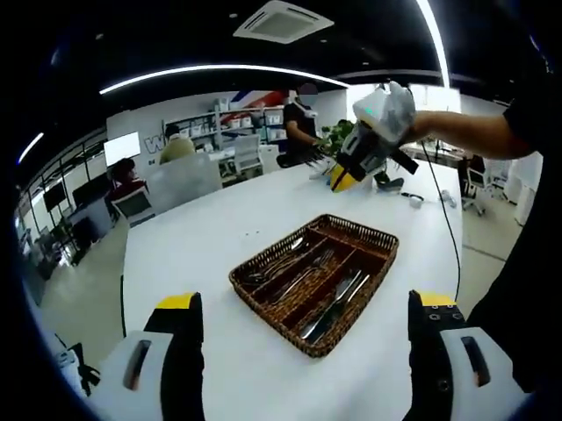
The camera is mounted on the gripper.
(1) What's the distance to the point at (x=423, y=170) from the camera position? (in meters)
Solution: About 1.218 m
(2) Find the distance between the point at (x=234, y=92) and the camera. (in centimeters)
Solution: About 409.5 cm
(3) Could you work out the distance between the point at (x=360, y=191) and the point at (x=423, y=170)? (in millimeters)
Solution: About 823 mm
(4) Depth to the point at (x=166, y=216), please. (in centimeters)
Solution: About 79.6 cm
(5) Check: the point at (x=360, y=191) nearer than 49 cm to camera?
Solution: No
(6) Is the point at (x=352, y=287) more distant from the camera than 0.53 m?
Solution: No
